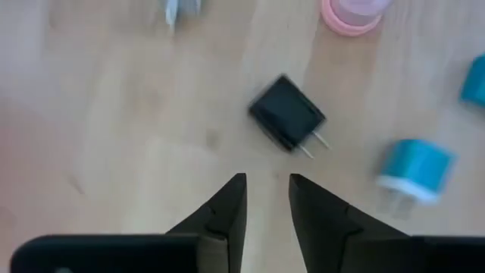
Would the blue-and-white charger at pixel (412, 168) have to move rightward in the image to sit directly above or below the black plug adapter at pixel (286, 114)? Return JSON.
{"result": "no"}

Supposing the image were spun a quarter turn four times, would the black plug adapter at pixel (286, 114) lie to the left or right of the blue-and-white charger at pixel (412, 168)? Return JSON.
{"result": "left"}

